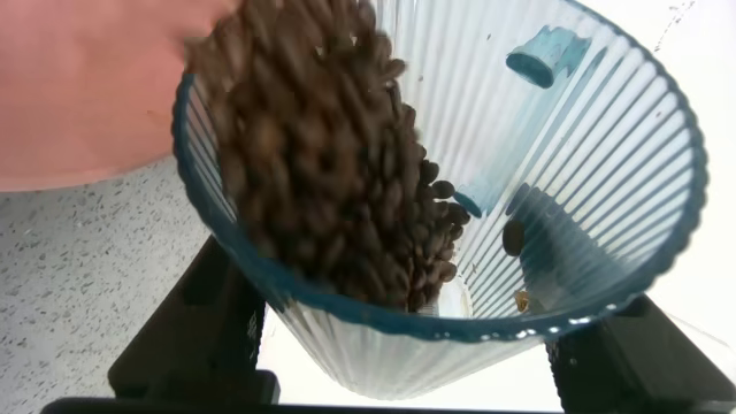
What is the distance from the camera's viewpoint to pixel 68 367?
0.708ft

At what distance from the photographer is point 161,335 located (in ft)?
0.228

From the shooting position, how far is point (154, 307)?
10.77 inches

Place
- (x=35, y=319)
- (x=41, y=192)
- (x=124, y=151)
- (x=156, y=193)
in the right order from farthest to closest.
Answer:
(x=156, y=193), (x=35, y=319), (x=41, y=192), (x=124, y=151)

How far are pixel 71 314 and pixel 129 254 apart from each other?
0.132 feet

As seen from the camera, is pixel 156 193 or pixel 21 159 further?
pixel 156 193

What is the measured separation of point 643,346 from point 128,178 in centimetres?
21.4

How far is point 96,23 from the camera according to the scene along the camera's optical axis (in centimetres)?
10.3

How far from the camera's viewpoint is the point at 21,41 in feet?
0.296

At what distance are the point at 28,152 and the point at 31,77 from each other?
30mm

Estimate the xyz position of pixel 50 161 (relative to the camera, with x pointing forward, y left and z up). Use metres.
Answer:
(0.073, 0.062, 0.010)

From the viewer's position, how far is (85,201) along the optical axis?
0.558 feet

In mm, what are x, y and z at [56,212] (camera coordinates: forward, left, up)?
(159, 133, 0)

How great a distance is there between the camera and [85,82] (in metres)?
0.094

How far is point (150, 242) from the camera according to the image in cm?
22.9

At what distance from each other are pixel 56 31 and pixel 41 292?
0.134 meters

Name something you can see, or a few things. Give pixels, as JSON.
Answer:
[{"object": "translucent blue-grey ribbed cup", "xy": [552, 183]}]

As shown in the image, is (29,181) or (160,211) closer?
(29,181)
